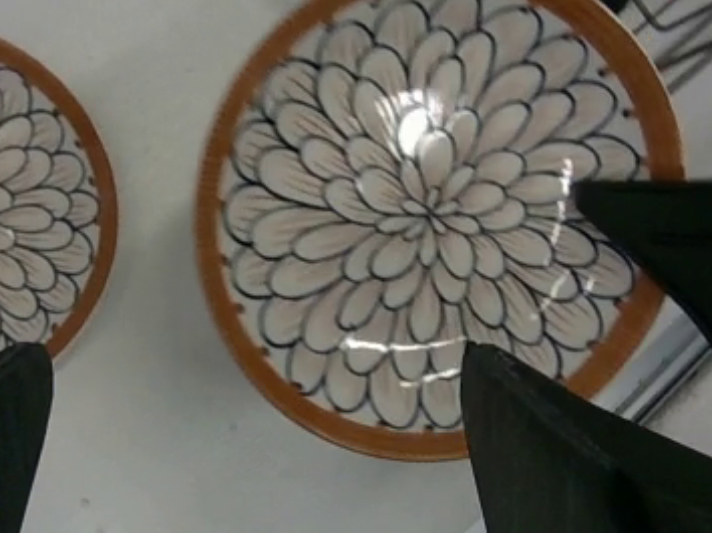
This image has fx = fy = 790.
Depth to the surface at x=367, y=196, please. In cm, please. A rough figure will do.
Approx. 34 centimetres.
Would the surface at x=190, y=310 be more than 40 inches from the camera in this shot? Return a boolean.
False
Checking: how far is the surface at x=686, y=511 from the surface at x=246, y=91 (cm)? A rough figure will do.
Approx. 25 centimetres.
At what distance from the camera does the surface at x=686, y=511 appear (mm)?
Approx. 72 millimetres.
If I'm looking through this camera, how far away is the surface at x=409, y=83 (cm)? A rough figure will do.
Approx. 34 centimetres.
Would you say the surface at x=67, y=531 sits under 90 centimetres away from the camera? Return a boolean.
True
